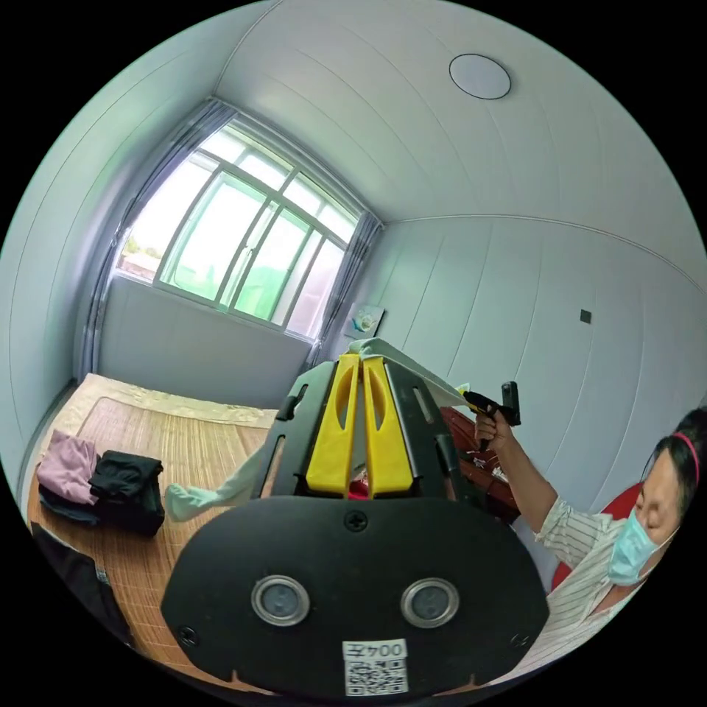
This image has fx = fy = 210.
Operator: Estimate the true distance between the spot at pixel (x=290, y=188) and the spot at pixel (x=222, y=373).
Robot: Roughly 2.60 m in a straight line.
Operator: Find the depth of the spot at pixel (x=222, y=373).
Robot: The camera is 2.19 m from the spot at pixel (x=222, y=373).
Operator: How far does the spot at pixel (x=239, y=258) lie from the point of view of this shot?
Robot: Around 2.09 m.
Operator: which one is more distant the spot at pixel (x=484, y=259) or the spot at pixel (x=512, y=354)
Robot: The spot at pixel (x=484, y=259), by depth.
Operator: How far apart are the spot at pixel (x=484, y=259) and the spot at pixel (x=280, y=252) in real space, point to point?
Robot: About 2.59 m, straight-line.
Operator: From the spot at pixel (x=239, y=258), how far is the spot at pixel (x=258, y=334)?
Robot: Somewhere around 0.97 m.
